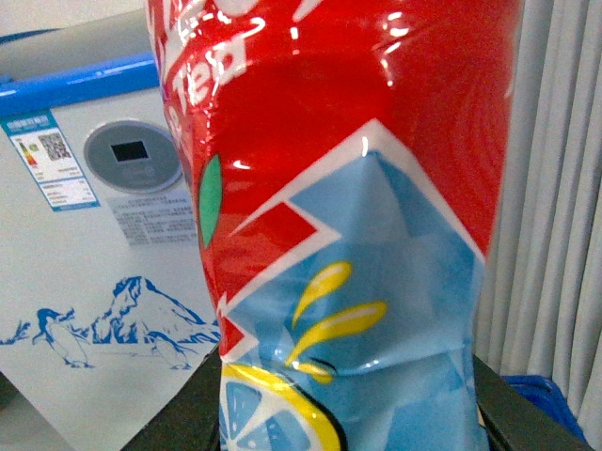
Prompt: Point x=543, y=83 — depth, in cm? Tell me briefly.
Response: 40 cm or so.

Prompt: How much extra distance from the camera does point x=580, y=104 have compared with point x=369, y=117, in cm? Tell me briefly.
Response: I'd say 31 cm.

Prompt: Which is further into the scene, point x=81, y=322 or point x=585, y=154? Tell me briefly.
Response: Point x=81, y=322, it's more distant.

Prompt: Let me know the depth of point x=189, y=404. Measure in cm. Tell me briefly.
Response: I'd say 7 cm.

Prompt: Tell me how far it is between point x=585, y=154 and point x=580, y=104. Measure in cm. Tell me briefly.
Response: It comes to 5 cm.

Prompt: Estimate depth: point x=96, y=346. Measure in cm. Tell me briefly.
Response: About 55 cm.

